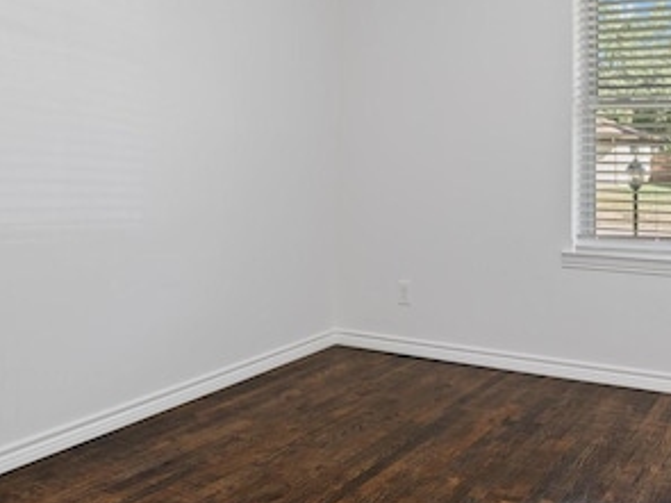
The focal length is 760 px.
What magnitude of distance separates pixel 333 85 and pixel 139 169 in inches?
56.2

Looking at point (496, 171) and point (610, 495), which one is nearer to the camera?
point (610, 495)

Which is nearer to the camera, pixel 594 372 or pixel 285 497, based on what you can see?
pixel 285 497

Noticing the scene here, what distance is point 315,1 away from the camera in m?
4.32

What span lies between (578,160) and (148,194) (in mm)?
2059

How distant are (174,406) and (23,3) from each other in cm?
182

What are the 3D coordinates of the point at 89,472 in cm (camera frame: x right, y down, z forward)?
(-85, 78, 306)

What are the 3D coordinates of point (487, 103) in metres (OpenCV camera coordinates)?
(0.82, -0.79, 3.98)

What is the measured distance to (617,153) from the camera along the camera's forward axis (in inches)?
144

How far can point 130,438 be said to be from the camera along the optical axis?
11.1ft

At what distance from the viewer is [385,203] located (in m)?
4.43

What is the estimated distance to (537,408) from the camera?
3.43 m

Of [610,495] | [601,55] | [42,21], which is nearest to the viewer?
[610,495]

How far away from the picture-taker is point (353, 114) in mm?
4499

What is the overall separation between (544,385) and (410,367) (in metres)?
0.76

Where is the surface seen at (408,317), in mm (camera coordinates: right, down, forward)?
(431, 367, 4401)

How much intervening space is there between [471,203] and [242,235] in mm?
1209

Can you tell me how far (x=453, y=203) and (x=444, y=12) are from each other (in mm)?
1060

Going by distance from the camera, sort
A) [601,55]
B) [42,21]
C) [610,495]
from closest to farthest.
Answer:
[610,495]
[42,21]
[601,55]

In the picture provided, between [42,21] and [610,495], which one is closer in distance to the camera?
[610,495]

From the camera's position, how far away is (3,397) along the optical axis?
122 inches

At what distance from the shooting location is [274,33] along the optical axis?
408 cm

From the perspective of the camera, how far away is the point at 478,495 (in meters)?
2.63
